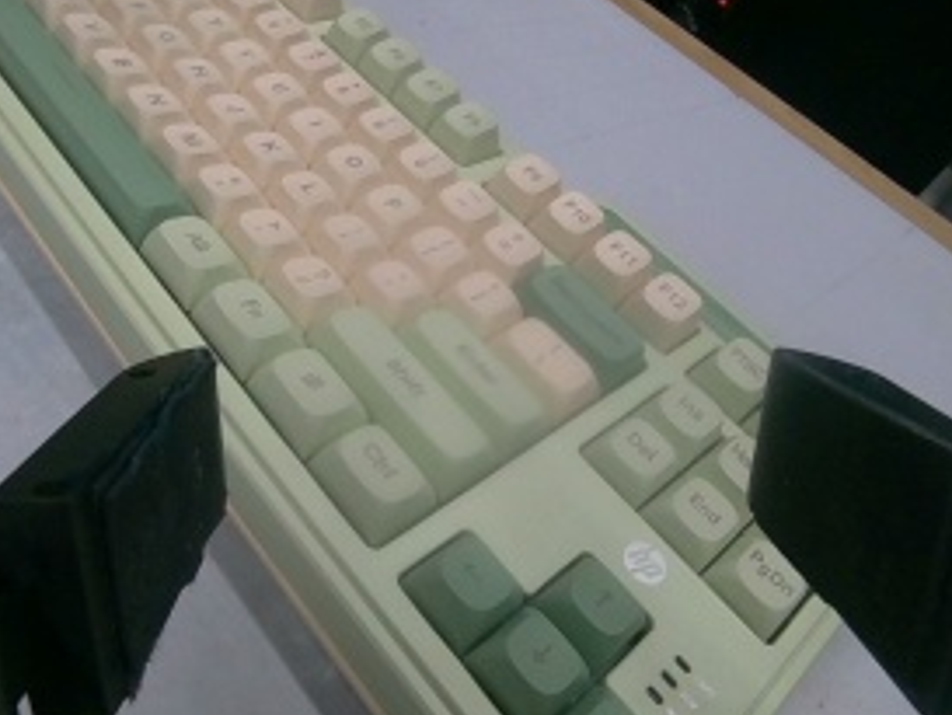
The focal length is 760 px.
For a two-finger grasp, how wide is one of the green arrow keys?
~0.017m.

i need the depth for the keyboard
~0.185m.

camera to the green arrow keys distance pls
~0.141m.

